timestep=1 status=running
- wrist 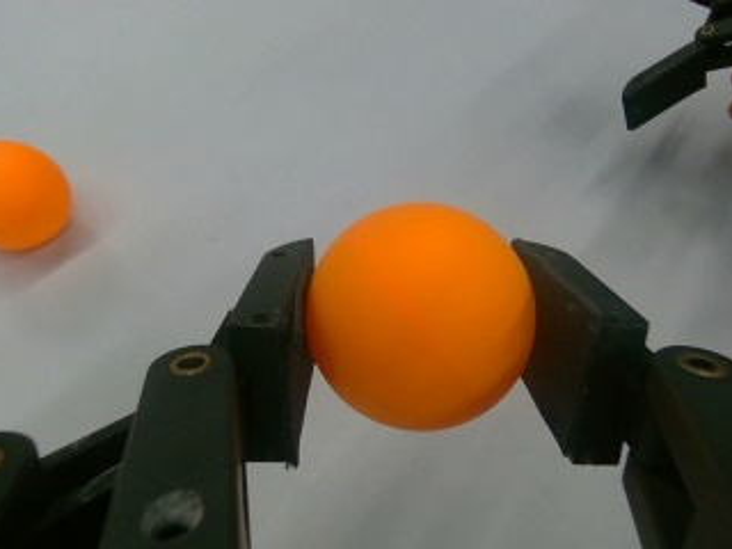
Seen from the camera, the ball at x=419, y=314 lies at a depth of 0.07 m.
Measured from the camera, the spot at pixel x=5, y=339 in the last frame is 0.17 m away.
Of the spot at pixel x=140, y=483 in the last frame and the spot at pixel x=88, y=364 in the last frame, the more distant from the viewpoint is the spot at pixel x=88, y=364 in the last frame.
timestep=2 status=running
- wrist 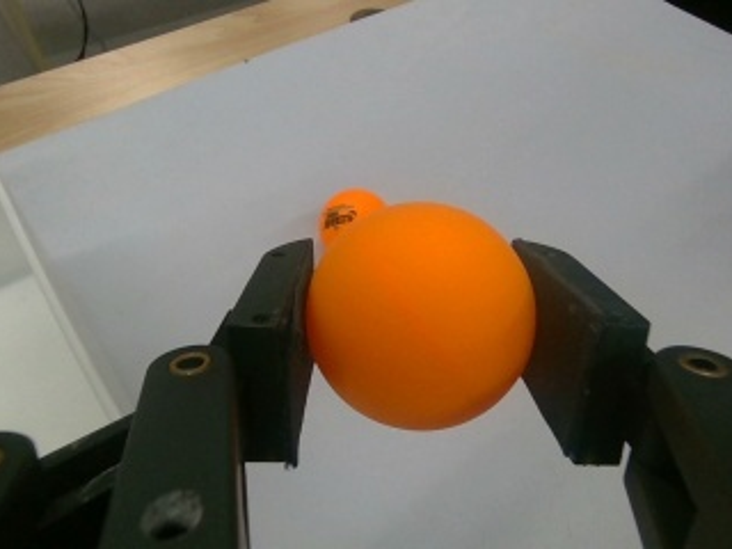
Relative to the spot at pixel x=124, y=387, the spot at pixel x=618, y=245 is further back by 0.07 m.
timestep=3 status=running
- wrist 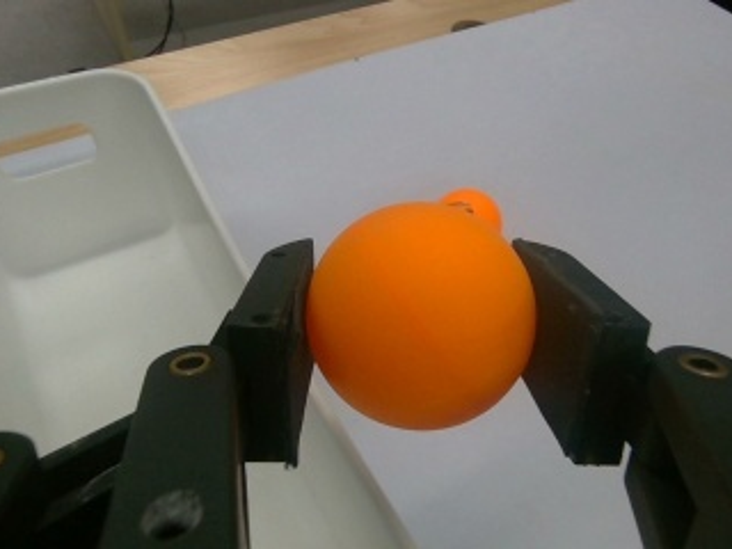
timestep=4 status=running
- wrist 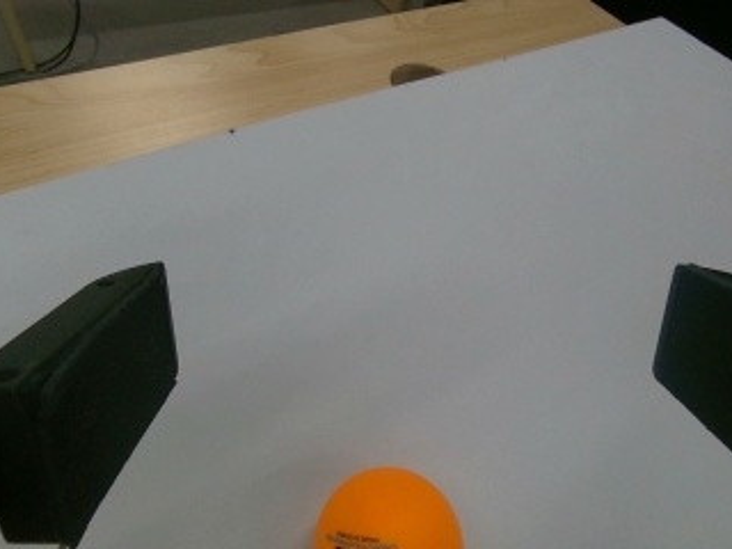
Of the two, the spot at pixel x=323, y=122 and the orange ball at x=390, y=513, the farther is the spot at pixel x=323, y=122.
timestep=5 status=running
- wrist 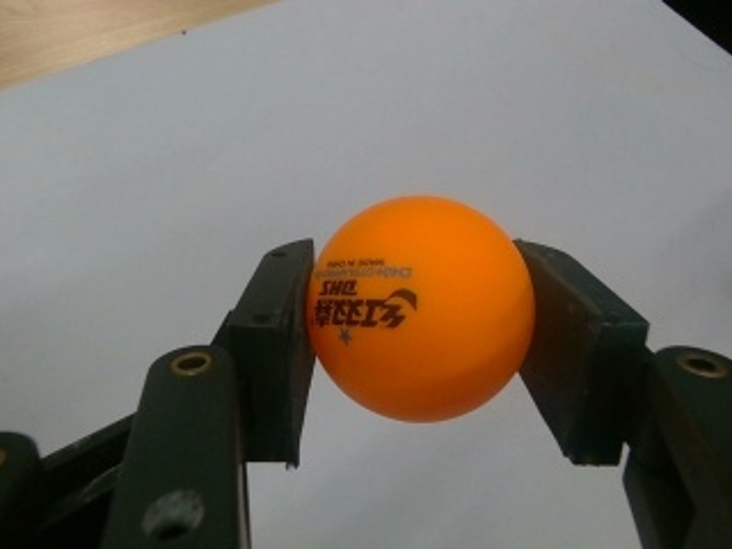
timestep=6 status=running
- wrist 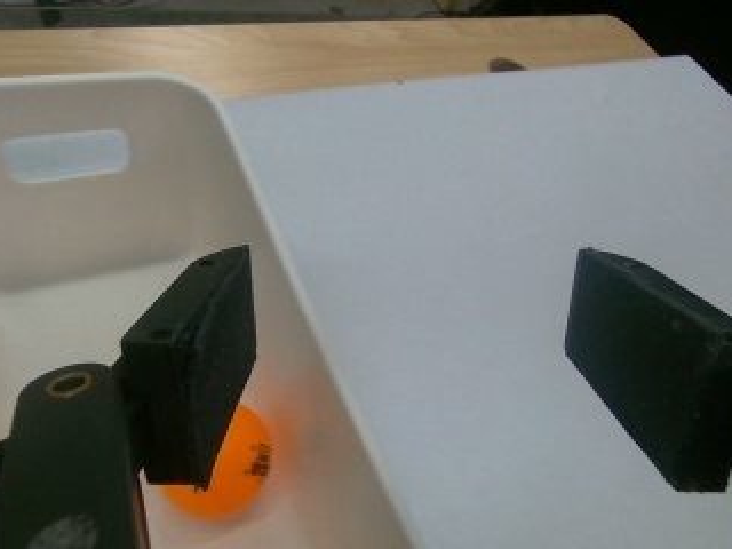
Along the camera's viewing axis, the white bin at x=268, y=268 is 0.16 m out.
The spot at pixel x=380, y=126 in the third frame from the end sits 0.27 m from the camera.
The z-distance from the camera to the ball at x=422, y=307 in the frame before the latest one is 0.08 m.
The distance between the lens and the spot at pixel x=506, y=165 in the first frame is 0.26 m.
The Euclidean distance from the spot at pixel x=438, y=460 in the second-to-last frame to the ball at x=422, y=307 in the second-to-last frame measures 0.17 m.
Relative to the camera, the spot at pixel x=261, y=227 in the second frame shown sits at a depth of 0.29 m.
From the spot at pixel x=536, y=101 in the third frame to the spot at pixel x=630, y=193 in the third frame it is 0.11 m.
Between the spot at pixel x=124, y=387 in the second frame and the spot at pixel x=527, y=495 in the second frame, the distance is 0.19 m.
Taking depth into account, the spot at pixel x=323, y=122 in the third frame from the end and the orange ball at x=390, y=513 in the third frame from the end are 0.20 m apart.
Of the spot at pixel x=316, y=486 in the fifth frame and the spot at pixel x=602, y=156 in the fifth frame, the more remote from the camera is the spot at pixel x=602, y=156 in the fifth frame.
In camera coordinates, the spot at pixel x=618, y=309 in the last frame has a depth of 0.09 m.
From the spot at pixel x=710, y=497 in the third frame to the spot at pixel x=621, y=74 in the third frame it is 0.46 m.
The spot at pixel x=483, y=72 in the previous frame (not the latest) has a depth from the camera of 0.35 m.
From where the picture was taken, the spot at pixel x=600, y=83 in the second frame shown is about 0.40 m away.
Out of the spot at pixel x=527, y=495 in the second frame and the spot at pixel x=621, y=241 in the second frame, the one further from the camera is the spot at pixel x=621, y=241 in the second frame.
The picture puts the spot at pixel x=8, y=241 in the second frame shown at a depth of 0.24 m.
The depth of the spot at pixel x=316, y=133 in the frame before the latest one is 0.30 m.
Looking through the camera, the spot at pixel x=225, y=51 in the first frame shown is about 0.28 m away.
